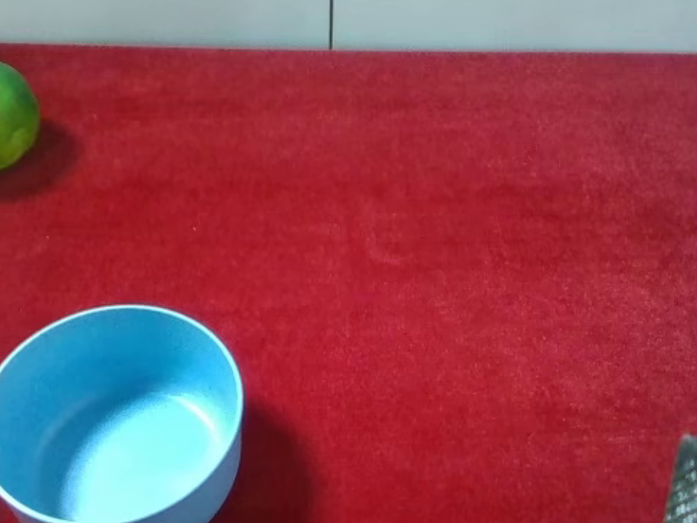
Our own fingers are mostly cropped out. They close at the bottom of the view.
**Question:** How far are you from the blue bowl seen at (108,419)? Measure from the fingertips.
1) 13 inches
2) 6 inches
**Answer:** 1

